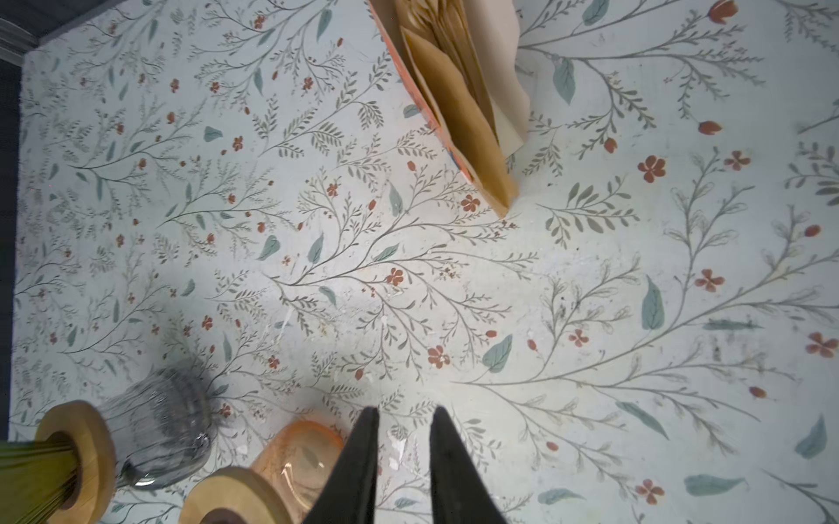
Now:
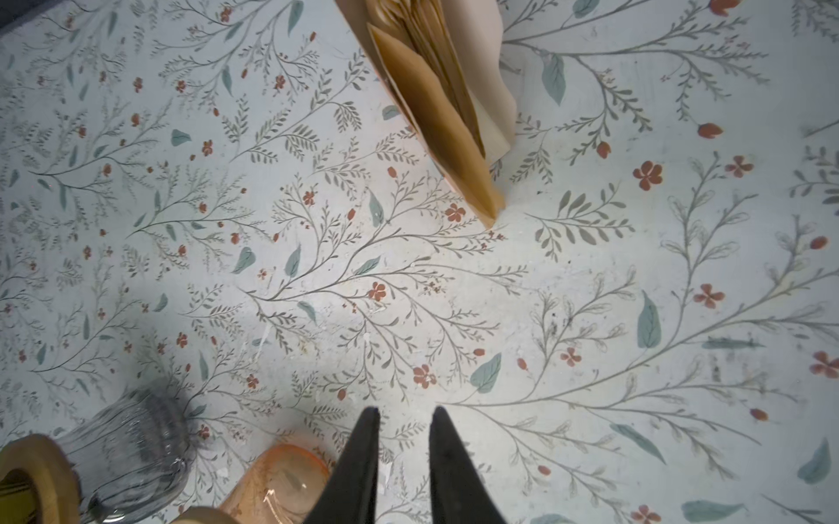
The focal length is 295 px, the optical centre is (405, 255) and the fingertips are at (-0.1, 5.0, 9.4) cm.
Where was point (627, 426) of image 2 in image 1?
[632, 404]
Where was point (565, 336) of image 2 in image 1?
[573, 318]
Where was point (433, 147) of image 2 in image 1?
[453, 138]
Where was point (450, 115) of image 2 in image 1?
[471, 107]
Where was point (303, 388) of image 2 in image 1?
[322, 368]
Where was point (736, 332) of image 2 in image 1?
[736, 314]
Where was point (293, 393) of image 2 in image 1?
[313, 373]
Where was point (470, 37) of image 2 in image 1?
[489, 41]
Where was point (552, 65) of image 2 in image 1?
[563, 68]
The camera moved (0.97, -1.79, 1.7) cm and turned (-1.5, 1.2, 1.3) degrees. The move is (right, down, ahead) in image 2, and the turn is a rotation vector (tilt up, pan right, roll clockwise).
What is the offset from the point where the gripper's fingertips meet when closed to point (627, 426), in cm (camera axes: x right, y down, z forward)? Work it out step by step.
Match in image 1: (632, 404)
Lens distortion: small
Corrected for the turn = (632, 404) rotated by (1.5, -1.2, -1.3) degrees = (623, 387)
Parallax in y = 387 - 426 = -39 px
Pixels from centre = 387 - 255 = 132 px
Depth = (focal length * move down - pixels from centre * move ahead) / parallax = (295 * (-1.79) - 132 * 1.7) / (-39) = (-528.05 - 224.4) / (-39) = -752.45 / (-39) = 19.3 cm
Right of the camera ~ 14.7 cm
Down from the camera ~ 10.5 cm
From the fingertips = (right, down, depth) - fingertips = (14.7, 10.5, 19.3) - (-0.1, 5.0, 9.4) = (14.8, 5.5, 9.9) cm
Would the fingertips close on that exact spot? no
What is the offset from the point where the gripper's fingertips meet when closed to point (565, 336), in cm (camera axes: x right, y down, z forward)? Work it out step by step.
Match in image 1: (573, 318)
Lens distortion: small
Corrected for the turn = (573, 318) rotated by (1.5, -1.2, -1.3) degrees = (565, 306)
Parallax in y = 306 - 336 = -30 px
Pixels from centre = 306 - 255 = 51 px
Depth = (focal length * move down - pixels from centre * move ahead) / parallax = (295 * (-1.79) - 51 * 1.7) / (-30) = (-528.05 - 86.7) / (-30) = -614.75 / (-30) = 20.5 cm
Right of the camera ~ 11.2 cm
Down from the camera ~ 5.3 cm
From the fingertips = (right, down, depth) - fingertips = (11.2, 5.3, 20.5) - (-0.1, 5.0, 9.4) = (11.3, 0.3, 11.1) cm
Would the fingertips close on that exact spot? no
